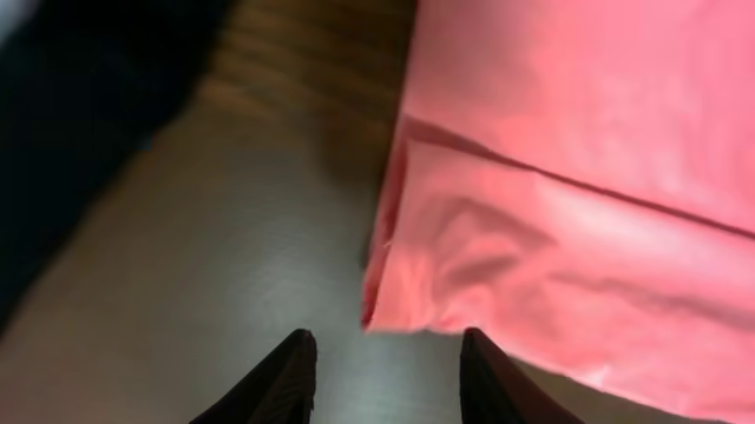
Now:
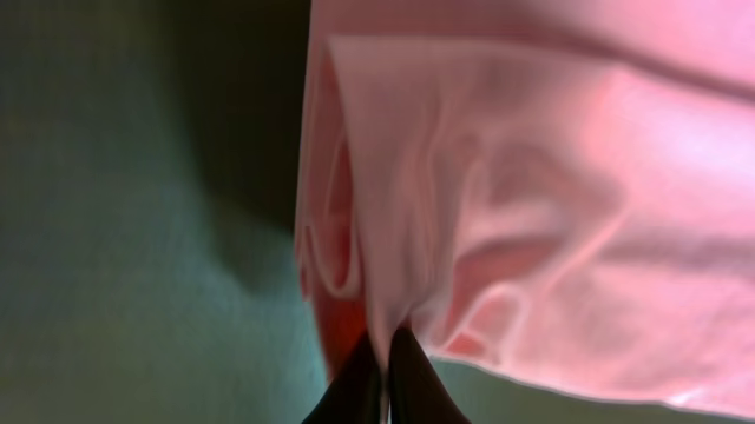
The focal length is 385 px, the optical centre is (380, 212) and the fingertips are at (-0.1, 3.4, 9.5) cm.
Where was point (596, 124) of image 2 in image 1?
[530, 204]
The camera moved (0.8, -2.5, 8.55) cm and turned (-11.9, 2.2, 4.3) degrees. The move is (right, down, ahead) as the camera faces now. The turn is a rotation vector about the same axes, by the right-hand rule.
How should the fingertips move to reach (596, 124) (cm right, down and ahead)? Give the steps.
In image 1: (530, 204)
Lens distortion: small
Without the rotation = (530, 204) rotated by (11.9, -2.2, -4.3) degrees = (513, 112)
Disparity in x = 513 - 596 = -83 px
Pixels from centre = 513 - 380 = 133 px
Depth = (focal length · move right - pixels from centre · move ahead) / disparity = (385 · 0.8 - 133 · 8.55) / (-83) = (308 - 1137.15) / (-83) = -829.15 / (-83) = 10.0 cm
Right of the camera = (x - centre x) · depth / focal length = (596 - 380) · 10.0 / 385 = 5.6 cm
Down from the camera = (y - centre y) · depth / focal length = (124 - 212) · 10.0 / 385 = -2.3 cm
Offset = (right, down, depth) - fingertips = (5.6, -2.3, 10.0) - (-0.1, 3.4, 9.5) = (5.7, -5.7, 0.5) cm
Between the fingers? no
